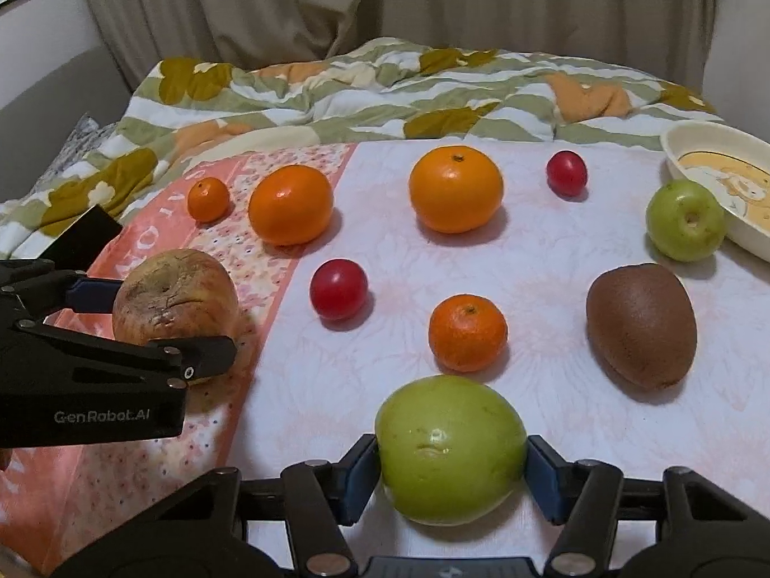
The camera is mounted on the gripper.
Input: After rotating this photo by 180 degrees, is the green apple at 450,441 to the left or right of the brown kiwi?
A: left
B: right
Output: B: right
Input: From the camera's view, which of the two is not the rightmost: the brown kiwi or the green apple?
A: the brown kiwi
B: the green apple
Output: B: the green apple
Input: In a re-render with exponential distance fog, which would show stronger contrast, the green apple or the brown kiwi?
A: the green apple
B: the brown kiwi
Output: A: the green apple
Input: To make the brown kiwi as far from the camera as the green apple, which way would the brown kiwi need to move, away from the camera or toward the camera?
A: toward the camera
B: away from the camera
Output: A: toward the camera
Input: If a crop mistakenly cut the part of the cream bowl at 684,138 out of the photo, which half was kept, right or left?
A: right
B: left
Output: B: left
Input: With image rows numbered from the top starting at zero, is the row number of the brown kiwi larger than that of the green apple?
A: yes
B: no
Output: B: no
